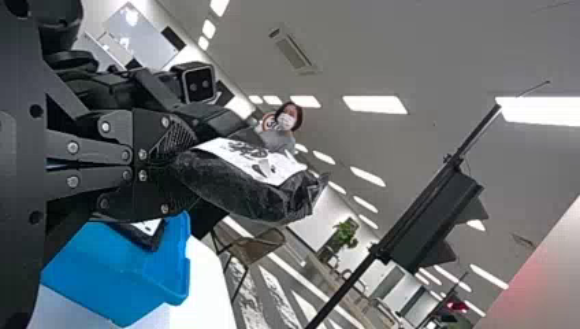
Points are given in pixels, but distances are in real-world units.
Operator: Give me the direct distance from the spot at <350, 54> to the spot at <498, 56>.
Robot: ~1.63 metres
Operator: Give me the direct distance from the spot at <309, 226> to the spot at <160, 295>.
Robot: ~6.50 metres
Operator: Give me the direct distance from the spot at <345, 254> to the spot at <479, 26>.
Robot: ~5.40 metres
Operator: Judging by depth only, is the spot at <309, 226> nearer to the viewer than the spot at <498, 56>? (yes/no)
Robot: No.
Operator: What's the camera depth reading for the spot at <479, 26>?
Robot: Maybe 2.13 metres.
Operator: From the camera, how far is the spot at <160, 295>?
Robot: It's roughly 0.33 metres from the lens.
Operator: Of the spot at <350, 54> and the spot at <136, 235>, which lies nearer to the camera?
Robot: That would be the spot at <136, 235>.
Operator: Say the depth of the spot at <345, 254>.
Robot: The camera is 6.60 metres from the spot at <345, 254>.
